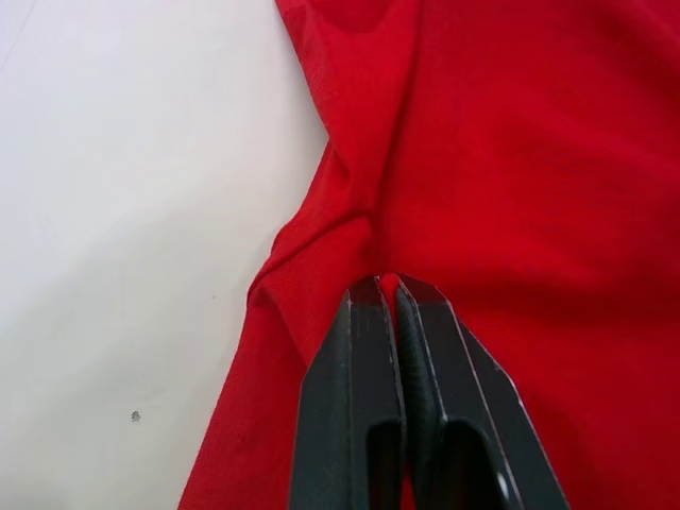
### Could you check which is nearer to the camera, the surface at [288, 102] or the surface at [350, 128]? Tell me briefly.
The surface at [350, 128] is closer.

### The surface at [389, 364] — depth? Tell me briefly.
Looks like 2.5 inches.

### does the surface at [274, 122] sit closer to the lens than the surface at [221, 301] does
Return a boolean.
false

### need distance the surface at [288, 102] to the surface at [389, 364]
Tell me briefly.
Approximately 5.4 inches.

